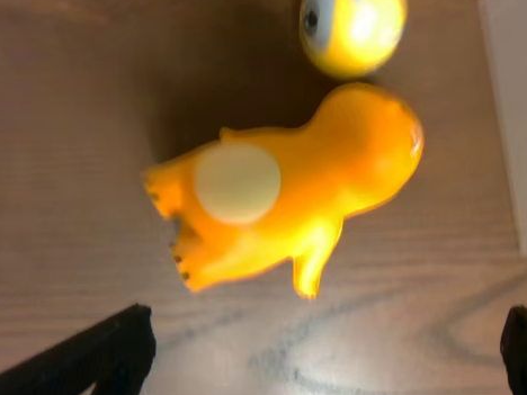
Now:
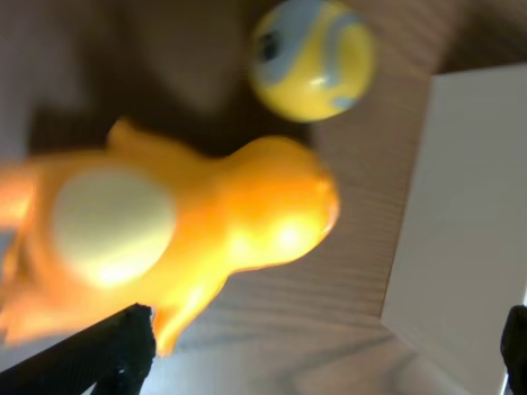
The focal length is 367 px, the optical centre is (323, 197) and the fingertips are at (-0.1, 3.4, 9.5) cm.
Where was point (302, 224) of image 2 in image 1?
[391, 151]
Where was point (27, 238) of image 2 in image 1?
[186, 213]
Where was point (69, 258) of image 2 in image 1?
[214, 214]
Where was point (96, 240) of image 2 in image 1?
[229, 199]
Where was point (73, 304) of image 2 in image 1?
[227, 249]
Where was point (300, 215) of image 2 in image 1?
[386, 144]
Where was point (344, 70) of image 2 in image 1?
[376, 0]
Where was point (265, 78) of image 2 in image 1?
[316, 47]
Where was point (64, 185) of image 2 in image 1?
[198, 168]
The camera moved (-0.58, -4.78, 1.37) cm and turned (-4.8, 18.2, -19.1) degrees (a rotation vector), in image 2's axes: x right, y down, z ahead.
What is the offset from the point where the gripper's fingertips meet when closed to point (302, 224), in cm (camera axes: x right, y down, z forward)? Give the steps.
Same point in image 1: (391, 151)
Lens distortion: small
With the camera's turn undone = (391, 151) rotated by (4.8, -18.2, 19.1) degrees = (292, 126)
Shift in y = 126 - 224 = -98 px
Pixels from centre = 126 - 197 = -71 px
Depth = (focal length × move down - pixels from centre × move ahead) / shift = (367 × (-4.78) - (-71) × 1.37) / (-98) = (-1754.26 - (-97.27)) / (-98) = -1656.99 / (-98) = 16.9 cm
Right of the camera = (x - centre x) × depth / focal length = (302 - 323) × 16.9 / 367 = -1.0 cm
Down from the camera = (y - centre y) × depth / focal length = (224 - 197) × 16.9 / 367 = 1.2 cm
Offset = (right, down, depth) - fingertips = (-1.0, 1.2, 16.9) - (-0.1, 3.4, 9.5) = (-0.9, -2.2, 7.4) cm
Is that point where the fingertips would close? no
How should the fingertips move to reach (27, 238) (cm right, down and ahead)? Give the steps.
Same point in image 1: (186, 213)
Lens distortion: small
With the camera's turn undone = (186, 213) rotated by (4.8, -18.2, 19.1) degrees = (39, 105)
Shift in y = 105 - 238 = -133 px
Pixels from centre = 105 - 197 = -92 px
Depth = (focal length × move down - pixels from centre × move ahead) / shift = (367 × (-4.78) - (-92) × 1.37) / (-133) = (-1754.26 - (-126.04)) / (-133) = -1628.22 / (-133) = 12.2 cm
Right of the camera ≈ -10.0 cm
Down from the camera ≈ 1.4 cm
Offset = (right, down, depth) - fingertips = (-10.0, 1.4, 12.2) - (-0.1, 3.4, 9.5) = (-9.9, -2.0, 2.7) cm
Is that point where the fingertips would close? no
